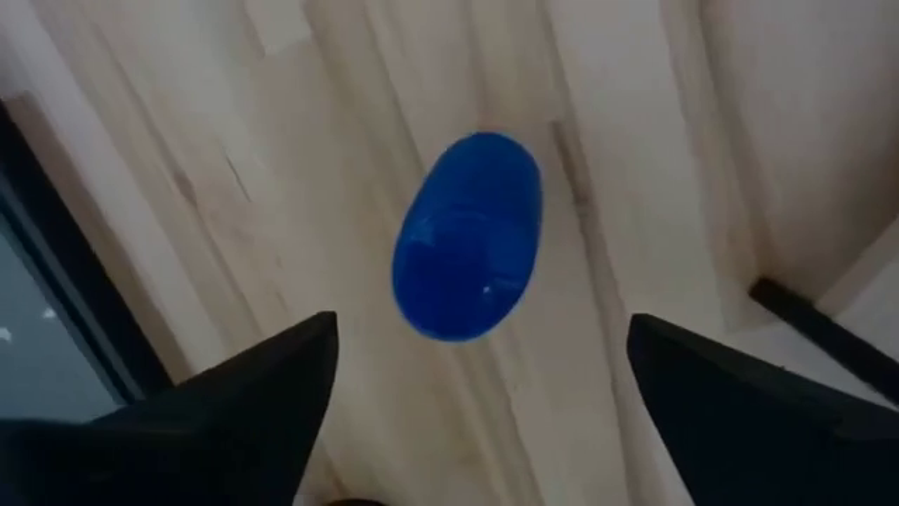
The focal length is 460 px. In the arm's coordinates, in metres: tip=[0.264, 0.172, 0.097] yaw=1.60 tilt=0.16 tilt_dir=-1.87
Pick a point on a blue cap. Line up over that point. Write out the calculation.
Blue cap: pixel (469, 235)
Spot straight below the gripper: (499, 303)
Error right in the picture ≈ -0.008 m
Error up in the picture ≈ 0.020 m
Picture right, in the arm's axes = (cos(yaw), sin(yaw)) = (cos(1.60), sin(1.60)) = (-0.029, 1.000)
Picture up, in the arm's axes = (-sin(yaw), cos(yaw)) = (-1.000, -0.029)
Move = error right · picture right + error up · picture up = -0.008 · (-0.029, 1.000) + 0.020 · (-1.000, -0.029) = (-0.020, -0.009) m
Target = tip + move = (0.264, 0.172) + (-0.020, -0.009) = (0.244, 0.163) m
Distance to move = √((-0.020)² + (-0.009)²) = 0.022 m
Lined up already (within 0.02 m)? 0.022 ≥ 0.02, so no
